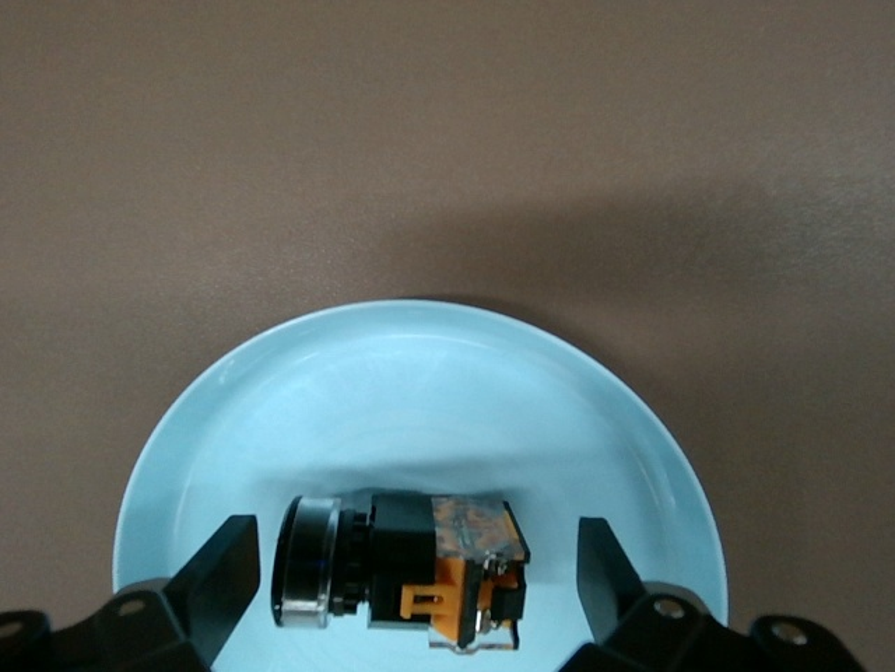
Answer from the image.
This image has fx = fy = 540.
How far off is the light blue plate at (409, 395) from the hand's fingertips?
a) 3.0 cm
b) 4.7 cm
b
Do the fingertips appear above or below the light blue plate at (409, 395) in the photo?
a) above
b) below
b
